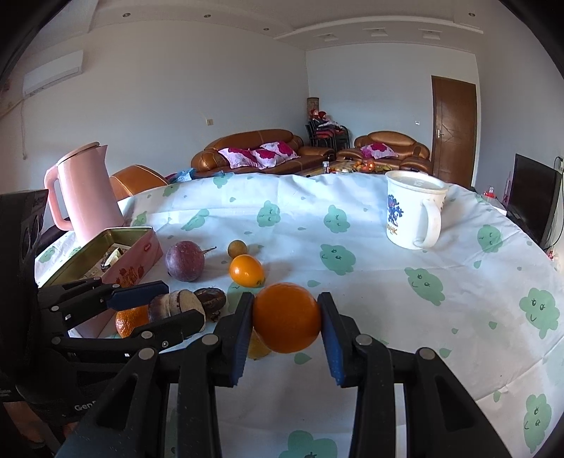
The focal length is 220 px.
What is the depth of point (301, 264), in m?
0.264
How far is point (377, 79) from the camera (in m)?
2.906
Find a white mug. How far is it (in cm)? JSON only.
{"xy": [416, 196], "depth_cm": 23.2}
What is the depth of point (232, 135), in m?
2.696
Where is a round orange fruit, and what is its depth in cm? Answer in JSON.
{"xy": [286, 314], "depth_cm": 9.7}
